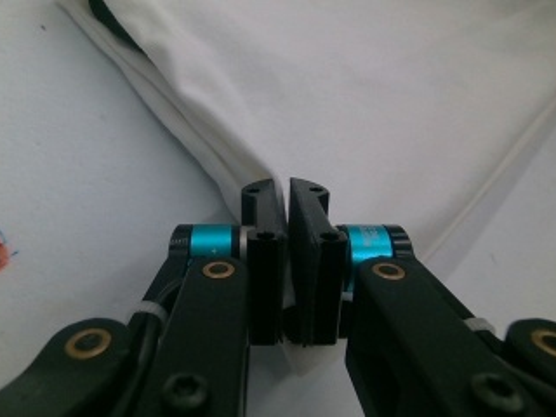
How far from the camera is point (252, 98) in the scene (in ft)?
0.476

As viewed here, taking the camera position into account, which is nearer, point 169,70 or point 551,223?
point 169,70

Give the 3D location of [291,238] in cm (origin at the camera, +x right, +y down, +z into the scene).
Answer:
(0.3, 0.8, 9.9)

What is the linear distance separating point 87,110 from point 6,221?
0.046m

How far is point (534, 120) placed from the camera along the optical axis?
8.38 inches

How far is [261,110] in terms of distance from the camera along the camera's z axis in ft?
0.476

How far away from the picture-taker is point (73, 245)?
99mm

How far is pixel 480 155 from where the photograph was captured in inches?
7.11

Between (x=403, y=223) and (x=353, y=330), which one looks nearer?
(x=353, y=330)

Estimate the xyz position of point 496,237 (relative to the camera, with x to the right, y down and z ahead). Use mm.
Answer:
(86, 11, 156)

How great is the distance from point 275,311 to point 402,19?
20.7 centimetres

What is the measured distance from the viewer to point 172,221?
0.112 m

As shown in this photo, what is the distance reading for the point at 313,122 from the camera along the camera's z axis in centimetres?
15.5

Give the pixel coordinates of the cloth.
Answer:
(403, 79)

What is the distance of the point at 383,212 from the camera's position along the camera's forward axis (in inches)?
5.58

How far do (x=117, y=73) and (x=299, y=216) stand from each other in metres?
0.090

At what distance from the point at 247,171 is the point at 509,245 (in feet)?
0.369

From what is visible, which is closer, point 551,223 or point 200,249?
point 200,249
